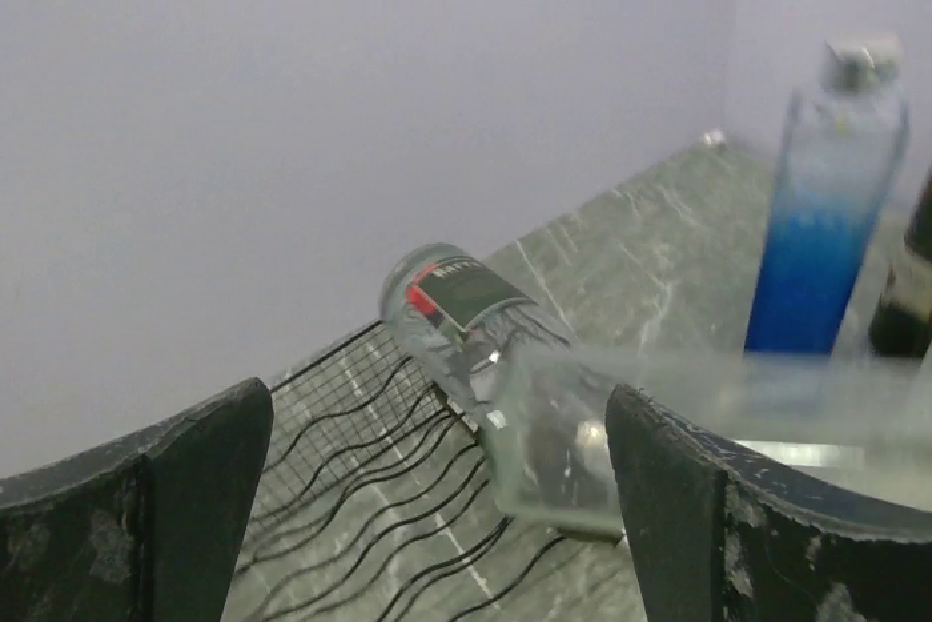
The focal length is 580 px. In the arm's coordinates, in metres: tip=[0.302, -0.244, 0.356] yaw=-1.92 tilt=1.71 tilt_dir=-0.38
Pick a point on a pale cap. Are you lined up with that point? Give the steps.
Pale cap: pixel (863, 64)
Where the gripper would land if it went straight down: below the image
Offset right in the image ≈ 0.216 m
Offset up in the image ≈ 0.220 m
Image right, in the arm's axes = (cos(yaw), sin(yaw)) = (cos(-1.92), sin(-1.92)) = (-0.342, -0.940)
Image up, in the arm's axes = (-sin(yaw), cos(yaw)) = (0.940, -0.342)
Move = offset right * image right + offset up * image up = 0.216 * (-0.342, -0.940) + 0.220 * (0.940, -0.342) = (0.133, -0.278) m
Goal = tip + move = (0.302, -0.244) + (0.133, -0.278) = (0.435, -0.522) m
Distance to move = sqrt(0.133^2 + (-0.278)^2) = 0.308 m
Lined up (within 0.02 m)? 0.308 >= 0.02, so no
